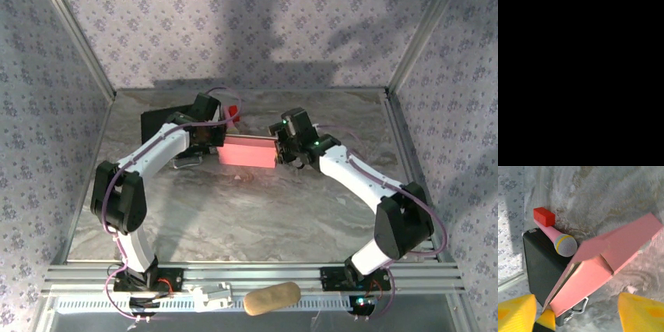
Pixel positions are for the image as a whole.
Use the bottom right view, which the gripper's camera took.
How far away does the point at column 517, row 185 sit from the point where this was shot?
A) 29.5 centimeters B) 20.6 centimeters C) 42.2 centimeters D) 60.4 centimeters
C)
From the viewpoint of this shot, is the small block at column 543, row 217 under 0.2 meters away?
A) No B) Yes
A)
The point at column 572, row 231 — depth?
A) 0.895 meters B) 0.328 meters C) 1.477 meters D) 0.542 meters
B)
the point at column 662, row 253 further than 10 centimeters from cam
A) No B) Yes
B)
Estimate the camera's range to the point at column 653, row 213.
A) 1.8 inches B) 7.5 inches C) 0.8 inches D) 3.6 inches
B)
